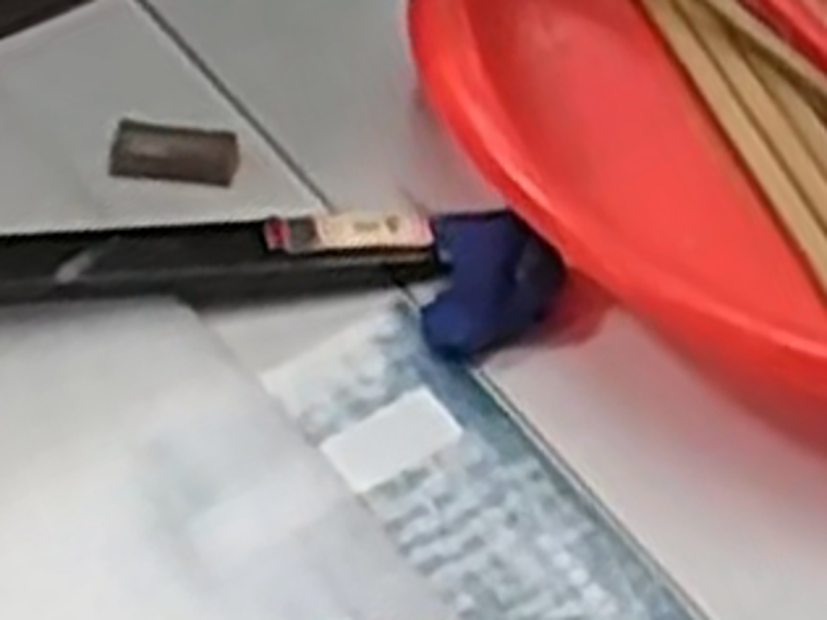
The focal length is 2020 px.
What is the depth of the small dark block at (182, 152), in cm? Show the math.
Opposite edges: (108, 147), (240, 160)
Real span ≈ 2.9 cm
Span in pixels = sqrt((240 - 108)^2 + (160 - 147)^2) = 133 px
Distance from the camera = focal length * real span / span in pixels = 2020 * 2.9 / 133 = 44.0 cm
